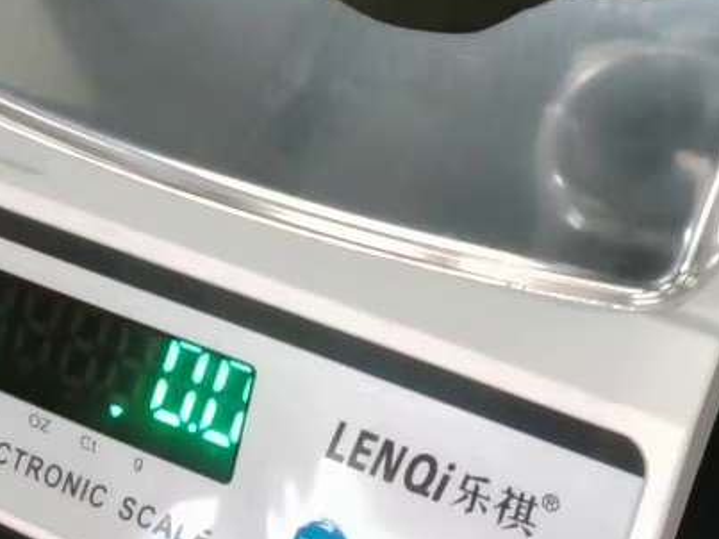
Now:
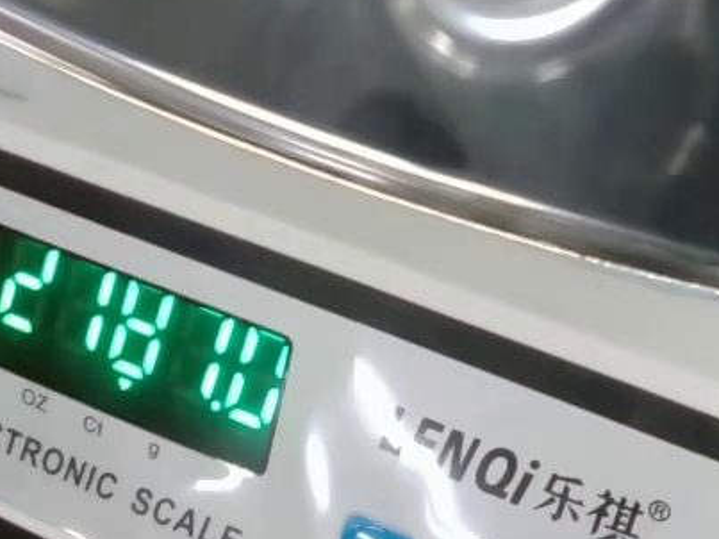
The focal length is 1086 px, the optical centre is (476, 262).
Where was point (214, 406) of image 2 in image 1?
[191, 428]
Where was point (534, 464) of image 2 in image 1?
[451, 467]
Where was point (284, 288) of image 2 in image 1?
[251, 325]
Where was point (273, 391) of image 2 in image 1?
[240, 414]
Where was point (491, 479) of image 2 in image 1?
[416, 480]
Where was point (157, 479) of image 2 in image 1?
[141, 489]
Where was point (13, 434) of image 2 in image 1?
[20, 453]
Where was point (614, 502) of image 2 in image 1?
[515, 496]
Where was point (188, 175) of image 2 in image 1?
[175, 234]
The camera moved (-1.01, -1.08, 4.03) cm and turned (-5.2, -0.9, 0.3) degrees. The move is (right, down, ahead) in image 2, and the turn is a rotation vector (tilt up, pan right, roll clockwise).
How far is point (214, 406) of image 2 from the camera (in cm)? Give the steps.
Same point in image 1: (191, 428)
Lens distortion: small
Without the rotation = (191, 428) rotated by (5.2, 0.9, -0.3) degrees = (212, 329)
Parallax in y = 329 - 406 = -77 px
Pixels from centre = 329 - 262 = 67 px
Depth = (focal length * move down - pixels from centre * move ahead) / parallax = (1086 * (-1.08) - 67 * 4.03) / (-77) = (-1172.88 - 270.01) / (-77) = -1442.89 / (-77) = 18.7 cm
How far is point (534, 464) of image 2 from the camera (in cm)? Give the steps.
Same point in image 1: (451, 467)
Lens distortion: small
Without the rotation = (451, 467) rotated by (5.2, 0.9, -0.3) degrees = (469, 366)
Parallax in y = 366 - 464 = -98 px
Pixels from centre = 366 - 262 = 104 px
Depth = (focal length * move down - pixels from centre * move ahead) / parallax = (1086 * (-1.08) - 104 * 4.03) / (-98) = (-1172.88 - 419.12) / (-98) = -1592 / (-98) = 16.2 cm
